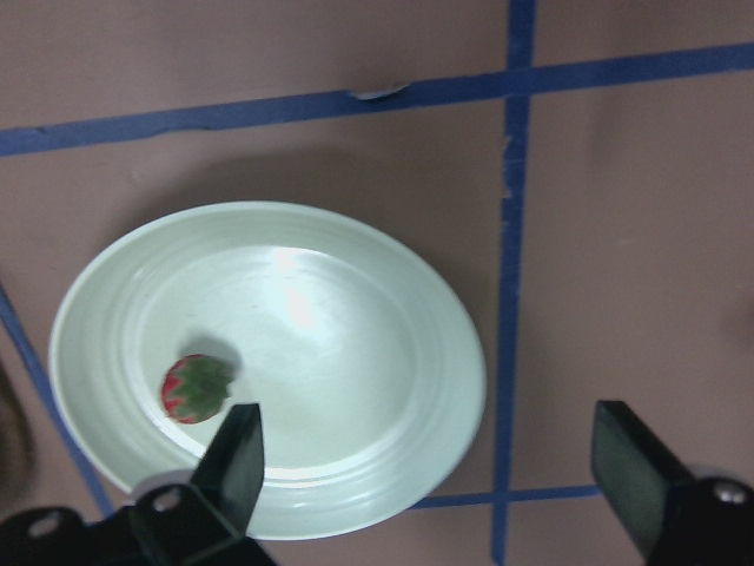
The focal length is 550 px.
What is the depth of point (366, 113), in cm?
21.4
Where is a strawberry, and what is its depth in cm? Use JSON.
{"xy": [194, 386], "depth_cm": 24.8}
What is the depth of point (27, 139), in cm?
21.8
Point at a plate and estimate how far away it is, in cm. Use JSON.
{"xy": [342, 333], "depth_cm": 26.0}
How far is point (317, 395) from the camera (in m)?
0.28
